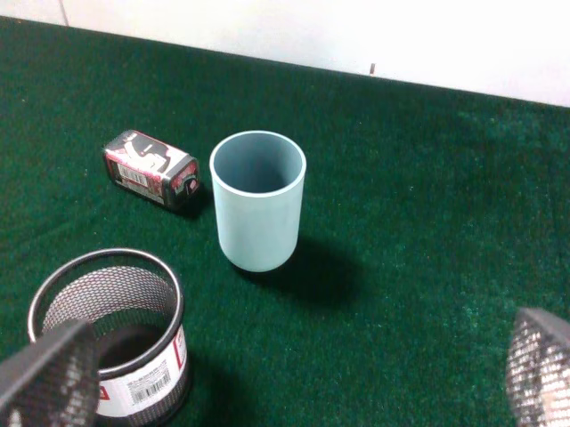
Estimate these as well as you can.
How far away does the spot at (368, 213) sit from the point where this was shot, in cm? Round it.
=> About 51cm.
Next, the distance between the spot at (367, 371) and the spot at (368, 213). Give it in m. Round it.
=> Roughly 0.16m in a straight line.
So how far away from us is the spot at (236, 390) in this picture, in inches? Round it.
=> Roughly 15in.
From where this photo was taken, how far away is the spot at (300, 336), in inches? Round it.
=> About 16in.
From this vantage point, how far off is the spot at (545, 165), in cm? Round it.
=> About 56cm from the camera.
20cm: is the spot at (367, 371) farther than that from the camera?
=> Yes
